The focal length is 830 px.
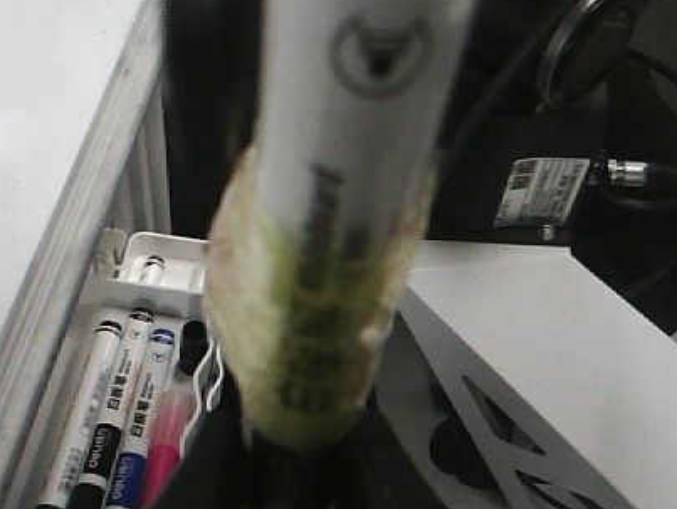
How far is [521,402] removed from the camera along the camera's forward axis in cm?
42.9

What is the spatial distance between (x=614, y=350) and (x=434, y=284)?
0.319 ft

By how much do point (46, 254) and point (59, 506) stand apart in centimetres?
15.3

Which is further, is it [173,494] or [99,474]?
[99,474]

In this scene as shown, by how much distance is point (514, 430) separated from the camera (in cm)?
46.0

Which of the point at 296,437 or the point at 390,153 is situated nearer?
the point at 390,153

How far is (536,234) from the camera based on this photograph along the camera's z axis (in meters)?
0.45

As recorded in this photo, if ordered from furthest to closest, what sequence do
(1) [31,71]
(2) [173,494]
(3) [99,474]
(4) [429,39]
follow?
(3) [99,474] → (1) [31,71] → (2) [173,494] → (4) [429,39]

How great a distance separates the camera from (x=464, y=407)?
0.47m

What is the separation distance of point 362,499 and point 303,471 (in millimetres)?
14

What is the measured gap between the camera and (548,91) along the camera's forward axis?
1.247 feet

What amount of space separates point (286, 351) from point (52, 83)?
10.95 inches

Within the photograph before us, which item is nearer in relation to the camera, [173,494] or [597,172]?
[173,494]

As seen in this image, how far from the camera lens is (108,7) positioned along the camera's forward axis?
0.38m

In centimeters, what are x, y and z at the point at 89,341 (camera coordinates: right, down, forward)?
(-13.6, 4.8, 44.7)

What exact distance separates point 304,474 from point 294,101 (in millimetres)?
53

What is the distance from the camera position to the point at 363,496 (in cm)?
9.0

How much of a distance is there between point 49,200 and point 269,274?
246 mm

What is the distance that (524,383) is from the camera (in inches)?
16.82

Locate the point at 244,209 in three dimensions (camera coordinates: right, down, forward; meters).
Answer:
(-0.009, -0.004, 0.080)

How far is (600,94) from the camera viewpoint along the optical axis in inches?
15.97

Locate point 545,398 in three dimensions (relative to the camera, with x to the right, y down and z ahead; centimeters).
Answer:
(10.4, 7.3, 42.7)

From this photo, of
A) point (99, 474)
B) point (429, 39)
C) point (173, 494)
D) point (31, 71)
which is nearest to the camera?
point (429, 39)
